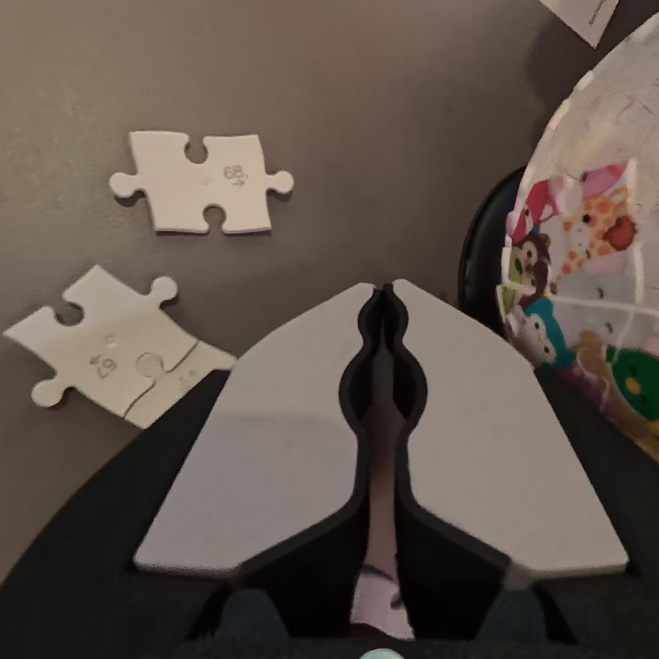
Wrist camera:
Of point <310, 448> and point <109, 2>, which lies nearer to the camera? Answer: Point <310, 448>.
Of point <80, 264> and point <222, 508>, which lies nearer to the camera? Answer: Point <222, 508>.
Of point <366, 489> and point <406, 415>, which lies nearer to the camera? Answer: Point <366, 489>.
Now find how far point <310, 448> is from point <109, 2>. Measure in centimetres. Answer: 11.9 cm.
